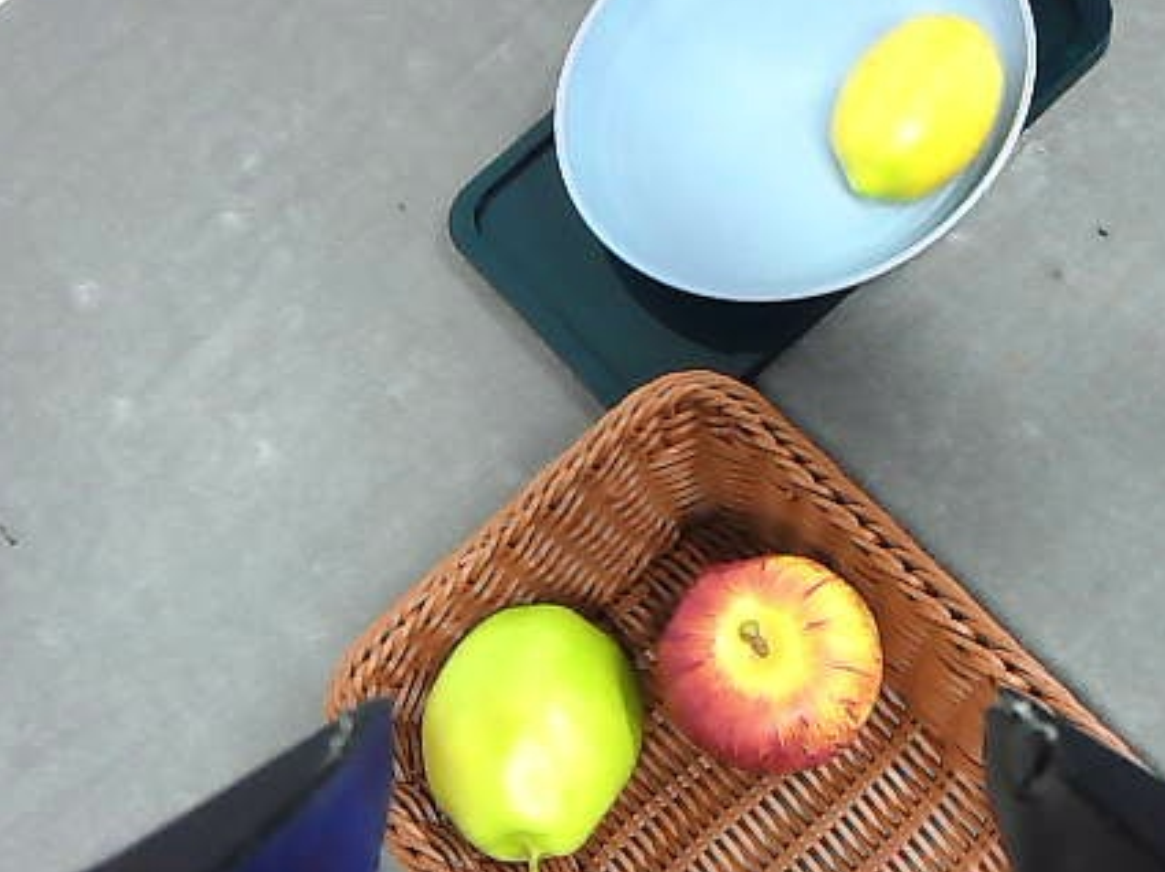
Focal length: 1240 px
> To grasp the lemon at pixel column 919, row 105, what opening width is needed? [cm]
7.6 centimeters
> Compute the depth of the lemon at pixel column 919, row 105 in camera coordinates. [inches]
19.1 inches
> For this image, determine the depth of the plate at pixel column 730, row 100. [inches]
21.9 inches
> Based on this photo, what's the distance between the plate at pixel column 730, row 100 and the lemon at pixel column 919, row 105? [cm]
10.2 centimeters
